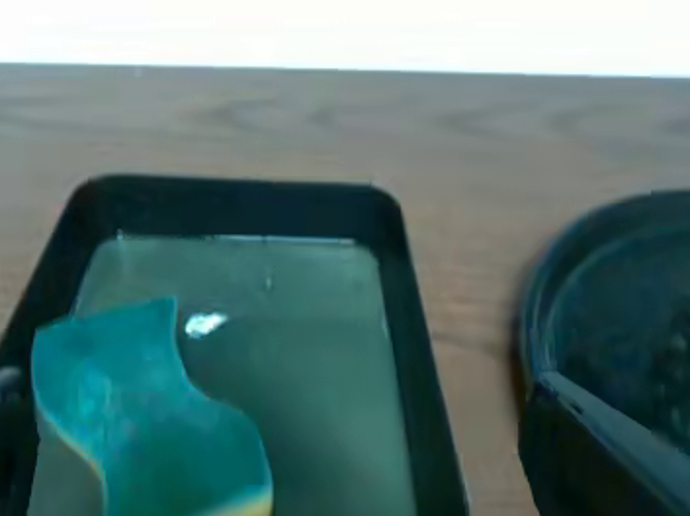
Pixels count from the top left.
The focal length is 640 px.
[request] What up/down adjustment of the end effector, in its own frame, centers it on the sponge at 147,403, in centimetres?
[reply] You'd move 12.6 centimetres down.
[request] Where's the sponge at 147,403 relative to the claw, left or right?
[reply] For the sponge at 147,403, it's left.
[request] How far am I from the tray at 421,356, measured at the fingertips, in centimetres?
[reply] It's 21.0 centimetres.
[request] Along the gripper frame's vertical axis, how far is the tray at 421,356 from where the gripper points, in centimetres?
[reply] Move 12.7 centimetres down.
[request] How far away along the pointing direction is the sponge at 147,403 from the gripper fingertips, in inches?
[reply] About 4.9 inches along the axis.
